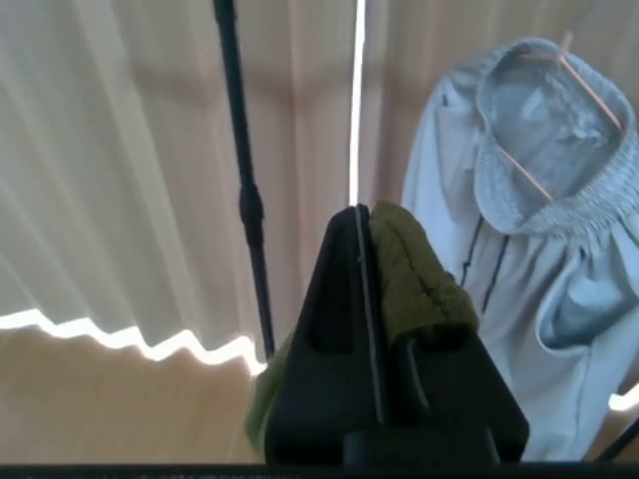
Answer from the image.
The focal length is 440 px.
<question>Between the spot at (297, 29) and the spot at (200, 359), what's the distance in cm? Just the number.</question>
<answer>100.3</answer>
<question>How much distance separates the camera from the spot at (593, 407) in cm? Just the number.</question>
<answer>48.1</answer>
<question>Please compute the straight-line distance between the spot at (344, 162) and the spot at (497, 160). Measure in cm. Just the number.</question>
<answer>34.1</answer>
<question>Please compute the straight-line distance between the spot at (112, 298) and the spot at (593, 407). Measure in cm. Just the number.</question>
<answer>115.1</answer>
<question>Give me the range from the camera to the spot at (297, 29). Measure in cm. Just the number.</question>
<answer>65.5</answer>
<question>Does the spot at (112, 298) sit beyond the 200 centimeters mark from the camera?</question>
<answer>no</answer>
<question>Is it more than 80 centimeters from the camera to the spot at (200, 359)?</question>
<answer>yes</answer>
